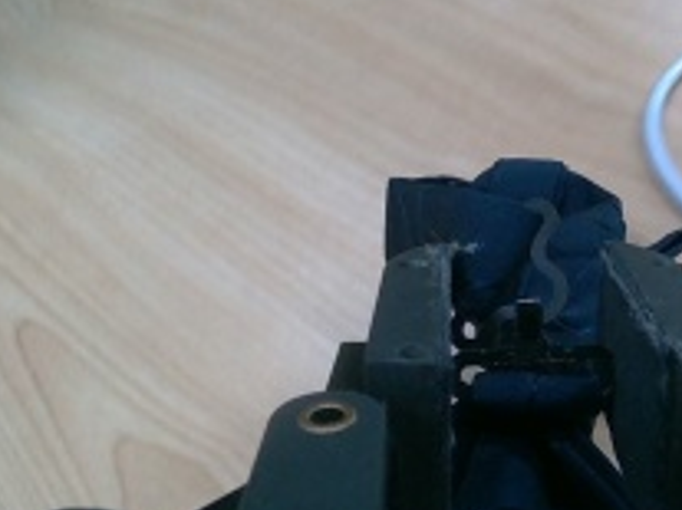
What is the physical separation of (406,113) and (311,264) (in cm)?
7.3

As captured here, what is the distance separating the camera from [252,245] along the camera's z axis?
8.91 inches

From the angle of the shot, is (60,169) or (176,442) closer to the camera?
(176,442)

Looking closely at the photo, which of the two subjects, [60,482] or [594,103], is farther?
[594,103]

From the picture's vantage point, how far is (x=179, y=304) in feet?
0.71

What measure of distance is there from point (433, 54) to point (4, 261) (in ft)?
0.54

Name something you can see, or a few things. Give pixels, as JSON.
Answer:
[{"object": "dark blue folded umbrella", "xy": [535, 228]}]

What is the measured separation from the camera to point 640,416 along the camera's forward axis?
79 millimetres

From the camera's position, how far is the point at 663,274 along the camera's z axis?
0.292ft

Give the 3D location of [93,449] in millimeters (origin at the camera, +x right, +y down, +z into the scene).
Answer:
(-60, 48, 188)

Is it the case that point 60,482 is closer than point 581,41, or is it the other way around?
point 60,482

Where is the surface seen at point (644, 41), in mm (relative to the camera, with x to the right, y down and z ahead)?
(113, -81, 254)

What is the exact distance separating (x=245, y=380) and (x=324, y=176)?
0.08m

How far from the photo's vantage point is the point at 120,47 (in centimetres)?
33.1

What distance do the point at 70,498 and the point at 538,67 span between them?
201 millimetres

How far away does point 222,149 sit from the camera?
0.26m

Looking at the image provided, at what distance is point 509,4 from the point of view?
0.29m

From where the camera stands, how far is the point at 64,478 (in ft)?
0.60
